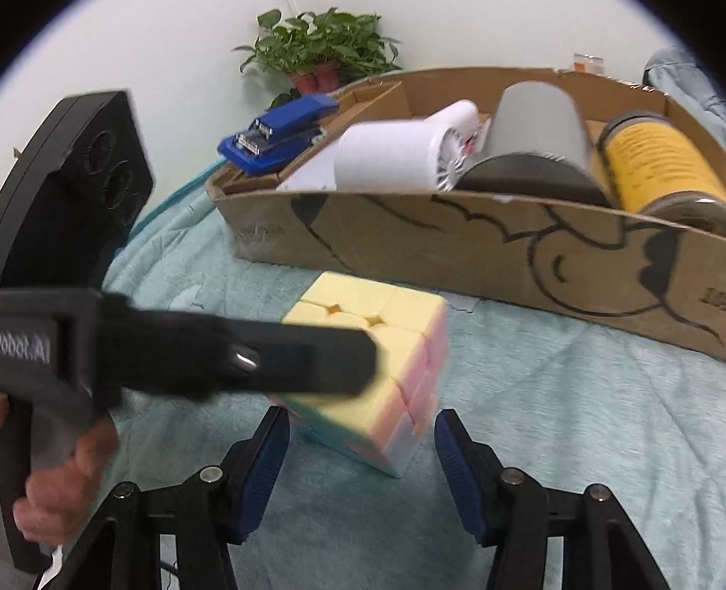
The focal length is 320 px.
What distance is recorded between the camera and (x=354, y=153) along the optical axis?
5.91 inches

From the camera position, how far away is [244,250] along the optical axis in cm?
25.9

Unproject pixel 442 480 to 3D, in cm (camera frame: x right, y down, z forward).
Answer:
(3.3, 7.6, 11.0)

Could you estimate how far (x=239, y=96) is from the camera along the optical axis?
0.75m

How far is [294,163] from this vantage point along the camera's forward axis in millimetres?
236

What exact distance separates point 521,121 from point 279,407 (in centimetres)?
17.7

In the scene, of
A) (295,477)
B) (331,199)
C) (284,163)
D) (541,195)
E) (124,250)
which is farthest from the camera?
(124,250)

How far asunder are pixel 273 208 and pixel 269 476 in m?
0.16

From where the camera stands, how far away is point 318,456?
13.3 cm

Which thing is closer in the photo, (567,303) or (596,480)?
(596,480)

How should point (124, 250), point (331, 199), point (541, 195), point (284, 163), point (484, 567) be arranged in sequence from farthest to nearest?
point (124, 250) > point (284, 163) > point (331, 199) > point (541, 195) > point (484, 567)

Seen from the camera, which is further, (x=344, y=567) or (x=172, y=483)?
(x=172, y=483)

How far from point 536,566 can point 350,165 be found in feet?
0.56

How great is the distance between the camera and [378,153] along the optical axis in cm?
14.3

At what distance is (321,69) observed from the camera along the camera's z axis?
737 mm

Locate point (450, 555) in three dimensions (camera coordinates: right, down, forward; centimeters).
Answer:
(3.4, 9.8, 8.5)

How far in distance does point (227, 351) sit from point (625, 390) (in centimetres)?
16.2

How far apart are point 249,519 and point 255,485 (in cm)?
1.1

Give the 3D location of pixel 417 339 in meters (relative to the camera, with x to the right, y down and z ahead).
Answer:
(0.017, 0.014, 0.096)

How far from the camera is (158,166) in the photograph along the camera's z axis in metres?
0.63

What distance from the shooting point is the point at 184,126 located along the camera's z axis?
0.65 meters

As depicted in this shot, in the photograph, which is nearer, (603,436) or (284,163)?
(603,436)

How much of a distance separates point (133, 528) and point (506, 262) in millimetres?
167
